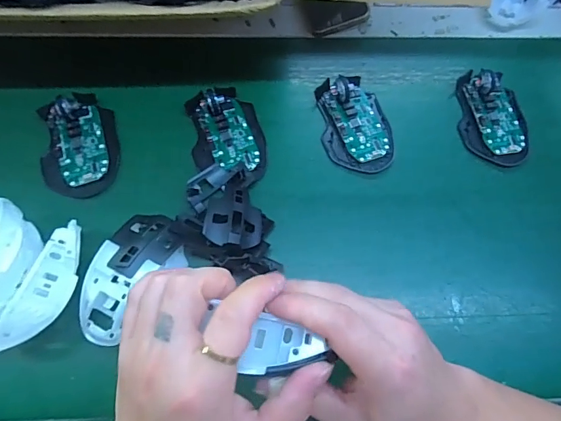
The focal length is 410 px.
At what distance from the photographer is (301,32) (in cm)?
48.6

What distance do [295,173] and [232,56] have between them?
0.299 m

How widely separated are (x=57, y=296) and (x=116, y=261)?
0.162ft

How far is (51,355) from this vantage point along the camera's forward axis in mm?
389

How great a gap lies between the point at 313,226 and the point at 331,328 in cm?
17.6

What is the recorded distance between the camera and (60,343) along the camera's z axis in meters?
0.387

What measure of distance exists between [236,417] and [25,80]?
0.569 metres

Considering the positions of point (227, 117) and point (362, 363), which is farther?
point (227, 117)

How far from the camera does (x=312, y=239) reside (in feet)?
1.291

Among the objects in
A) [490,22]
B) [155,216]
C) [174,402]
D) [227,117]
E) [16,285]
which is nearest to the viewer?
[174,402]

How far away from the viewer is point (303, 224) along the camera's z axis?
1.307 feet

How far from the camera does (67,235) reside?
13.72 inches

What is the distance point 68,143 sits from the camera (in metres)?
0.426

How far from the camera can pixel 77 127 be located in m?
0.432

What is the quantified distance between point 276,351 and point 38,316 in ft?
0.674

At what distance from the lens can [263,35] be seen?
0.498 meters

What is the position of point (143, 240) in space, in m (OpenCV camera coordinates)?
(-0.121, 0.026, 0.372)

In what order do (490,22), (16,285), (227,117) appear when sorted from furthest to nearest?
(490,22)
(227,117)
(16,285)

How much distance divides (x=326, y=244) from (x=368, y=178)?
85mm

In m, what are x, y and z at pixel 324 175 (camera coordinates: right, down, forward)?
(0.046, -0.037, 0.415)

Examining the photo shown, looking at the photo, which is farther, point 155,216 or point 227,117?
point 227,117

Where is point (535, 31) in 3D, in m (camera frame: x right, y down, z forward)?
(0.315, -0.221, 0.469)

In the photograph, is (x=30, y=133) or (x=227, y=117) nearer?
(x=227, y=117)
